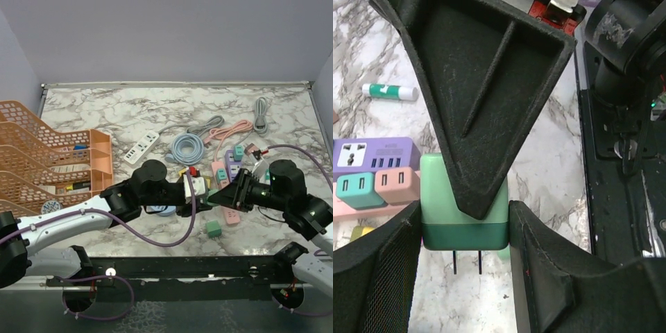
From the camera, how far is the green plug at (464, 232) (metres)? 0.135 meters
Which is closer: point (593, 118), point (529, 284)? Point (529, 284)
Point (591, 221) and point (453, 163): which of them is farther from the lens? Point (591, 221)
